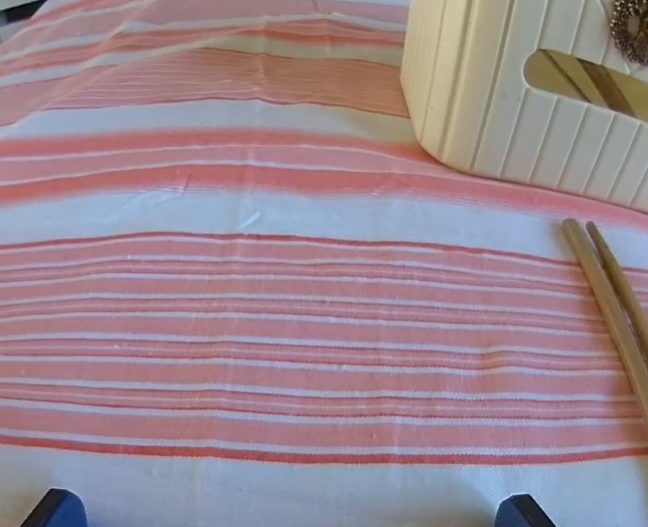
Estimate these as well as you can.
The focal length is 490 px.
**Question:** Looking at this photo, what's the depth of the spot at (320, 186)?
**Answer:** 7.5 in from the camera.

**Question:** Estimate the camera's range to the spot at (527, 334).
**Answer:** Roughly 5.7 in from the viewpoint.

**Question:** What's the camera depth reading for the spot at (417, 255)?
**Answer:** Depth: 6.5 in.

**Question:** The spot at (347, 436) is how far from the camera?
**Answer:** It's about 4.6 in away.

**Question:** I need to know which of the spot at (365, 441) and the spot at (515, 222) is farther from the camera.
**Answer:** The spot at (515, 222), I'd say.

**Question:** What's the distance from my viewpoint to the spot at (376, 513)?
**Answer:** Approximately 4.0 in.

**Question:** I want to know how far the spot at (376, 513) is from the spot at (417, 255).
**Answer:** Looks like 3.5 in.

